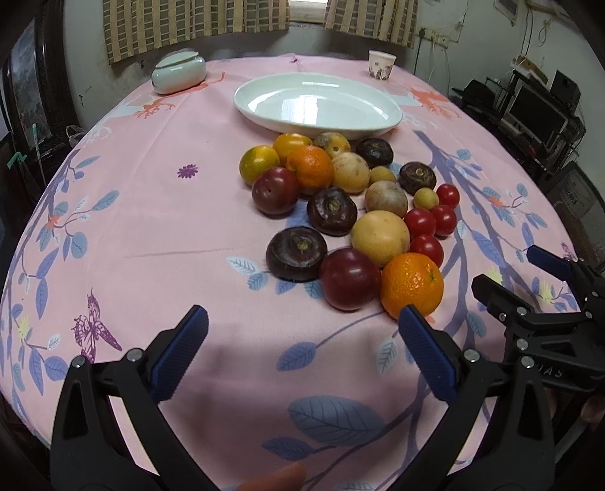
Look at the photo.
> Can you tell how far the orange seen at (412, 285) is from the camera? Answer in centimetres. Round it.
~13 cm
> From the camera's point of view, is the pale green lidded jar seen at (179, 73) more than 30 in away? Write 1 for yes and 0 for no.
0
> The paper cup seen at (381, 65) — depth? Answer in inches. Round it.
~17 in
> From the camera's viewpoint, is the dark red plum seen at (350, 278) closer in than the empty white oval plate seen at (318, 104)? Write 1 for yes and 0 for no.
1
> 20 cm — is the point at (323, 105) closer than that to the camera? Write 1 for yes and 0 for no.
0
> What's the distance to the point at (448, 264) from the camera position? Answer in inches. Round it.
~7 in
